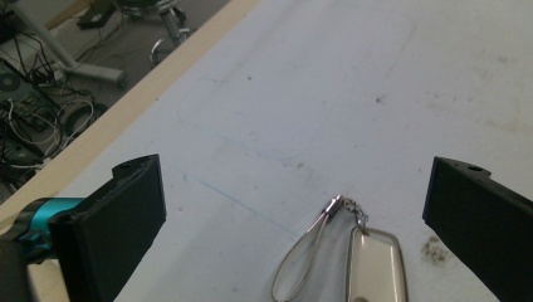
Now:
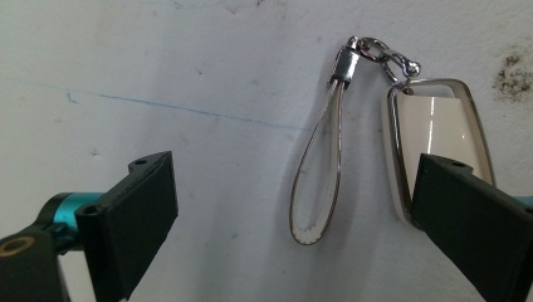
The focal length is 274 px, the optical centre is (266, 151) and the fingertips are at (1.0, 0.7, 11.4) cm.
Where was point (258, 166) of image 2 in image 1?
[267, 250]
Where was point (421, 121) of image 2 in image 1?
[369, 254]
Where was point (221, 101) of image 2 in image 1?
[261, 206]
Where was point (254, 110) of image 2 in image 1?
[277, 217]
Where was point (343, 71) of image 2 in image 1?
[327, 207]
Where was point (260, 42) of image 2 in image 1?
[293, 184]
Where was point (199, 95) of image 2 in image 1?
[251, 198]
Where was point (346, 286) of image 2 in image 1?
out of view
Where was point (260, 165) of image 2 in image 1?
[268, 249]
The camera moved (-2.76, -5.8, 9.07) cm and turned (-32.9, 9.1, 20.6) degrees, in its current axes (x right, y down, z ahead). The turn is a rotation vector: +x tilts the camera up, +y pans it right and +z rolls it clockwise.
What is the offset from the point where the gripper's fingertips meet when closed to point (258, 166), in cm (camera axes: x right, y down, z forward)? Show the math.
Same point in image 1: (267, 250)
Lens distortion: small
Corrected for the turn = (267, 250) rotated by (32.9, -9.1, -20.6) degrees = (229, 92)
Disparity in y = 92 - 166 = -74 px
Pixels from centre = 92 - 151 = -59 px
Depth = (focal length * move down - pixels from centre * move ahead) / disparity = (274 * (-5.8) - (-59) * 9.07) / (-74) = (-1589.2 - (-535.13)) / (-74) = -1054.07 / (-74) = 14.2 cm
Right of the camera = (x - centre x) * depth / focal length = (258 - 266) * 14.2 / 274 = -0.4 cm
Down from the camera = (y - centre y) * depth / focal length = (166 - 151) * 14.2 / 274 = 0.8 cm
From the fingertips = (right, down, depth) - fingertips = (-0.4, 0.8, 14.2) - (1.0, 0.7, 11.4) = (-1.4, 0.1, 2.8) cm
If I closed now, would that point be between the fingertips? no
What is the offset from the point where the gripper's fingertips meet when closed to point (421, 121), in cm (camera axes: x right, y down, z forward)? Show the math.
Same point in image 1: (369, 254)
Lens distortion: small
Corrected for the turn = (369, 254) rotated by (32.9, -9.1, -20.6) degrees = (321, 60)
Disparity in x = 321 - 421 = -100 px
Pixels from centre = 321 - 266 = 55 px
Depth = (focal length * move right - pixels from centre * move ahead) / disparity = (274 * (-2.76) - 55 * 9.07) / (-100) = (-756.24 - 498.85) / (-100) = -1255.09 / (-100) = 12.6 cm
Right of the camera = (x - centre x) * depth / focal length = (421 - 266) * 12.6 / 274 = 7.1 cm
Down from the camera = (y - centre y) * depth / focal length = (121 - 151) * 12.6 / 274 = -1.4 cm
From the fingertips = (right, down, depth) - fingertips = (7.1, -1.4, 12.6) - (1.0, 0.7, 11.4) = (6.1, -2.1, 1.2) cm
If I closed now, would that point be between the fingertips? no
